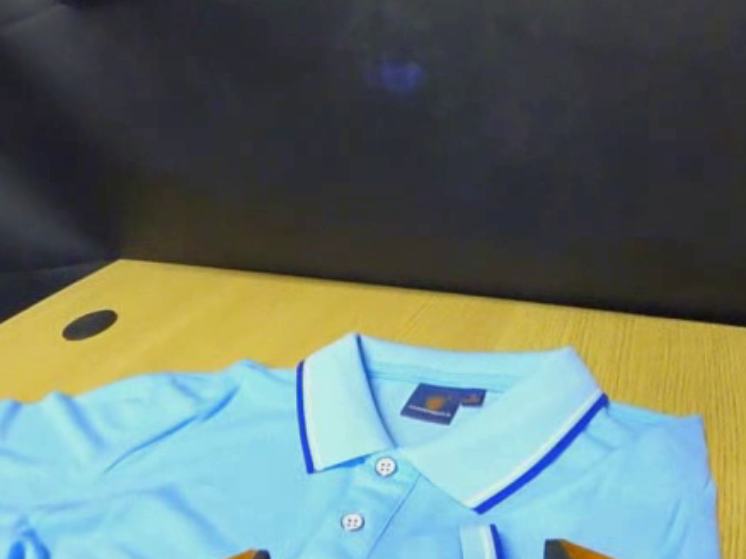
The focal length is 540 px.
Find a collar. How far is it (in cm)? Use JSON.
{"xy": [513, 435], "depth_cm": 26.3}
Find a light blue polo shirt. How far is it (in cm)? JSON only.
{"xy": [392, 461], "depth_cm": 25.4}
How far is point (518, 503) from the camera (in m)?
0.23
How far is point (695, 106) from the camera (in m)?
0.27
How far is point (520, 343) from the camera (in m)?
0.36
